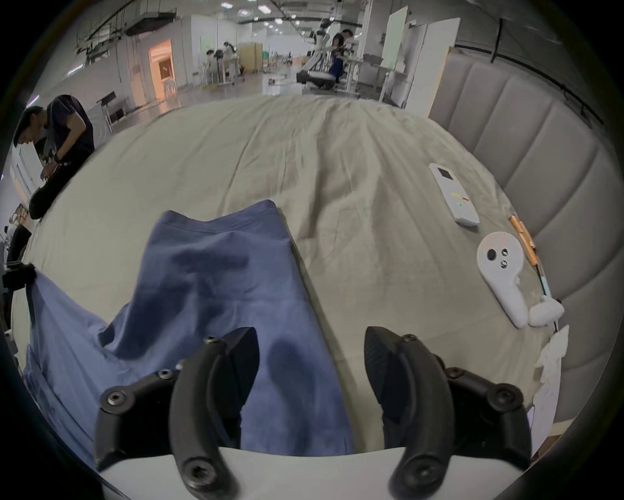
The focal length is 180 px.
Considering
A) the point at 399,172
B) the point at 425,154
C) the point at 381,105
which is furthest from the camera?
the point at 381,105

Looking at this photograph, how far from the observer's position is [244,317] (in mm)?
130

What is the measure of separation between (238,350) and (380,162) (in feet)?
0.99

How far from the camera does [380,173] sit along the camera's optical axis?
24.2 cm

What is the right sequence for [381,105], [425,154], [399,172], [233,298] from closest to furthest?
1. [233,298]
2. [399,172]
3. [425,154]
4. [381,105]

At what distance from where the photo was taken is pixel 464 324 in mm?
135

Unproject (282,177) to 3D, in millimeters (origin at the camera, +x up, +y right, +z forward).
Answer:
(91, -37, 219)

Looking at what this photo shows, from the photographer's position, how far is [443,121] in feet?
1.50

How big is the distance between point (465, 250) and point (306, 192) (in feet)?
0.70

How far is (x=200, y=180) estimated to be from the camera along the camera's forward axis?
21.2cm

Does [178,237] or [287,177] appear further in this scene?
[287,177]

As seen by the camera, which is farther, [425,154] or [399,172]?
[425,154]

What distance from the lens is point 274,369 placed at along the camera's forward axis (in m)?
0.11

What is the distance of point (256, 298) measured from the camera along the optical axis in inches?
5.42

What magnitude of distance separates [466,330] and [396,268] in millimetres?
104

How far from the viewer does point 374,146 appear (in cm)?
29.2

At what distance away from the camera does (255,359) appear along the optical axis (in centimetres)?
10.3

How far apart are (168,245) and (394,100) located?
3963 mm

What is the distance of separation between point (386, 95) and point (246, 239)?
4247 mm

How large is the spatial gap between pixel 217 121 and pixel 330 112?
11.23 inches

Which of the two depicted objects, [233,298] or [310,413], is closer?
[310,413]

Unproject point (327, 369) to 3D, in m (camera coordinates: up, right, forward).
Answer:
(-0.081, 0.010, 0.110)

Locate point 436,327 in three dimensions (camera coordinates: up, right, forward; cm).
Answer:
(-7.0, 11.3, 13.4)
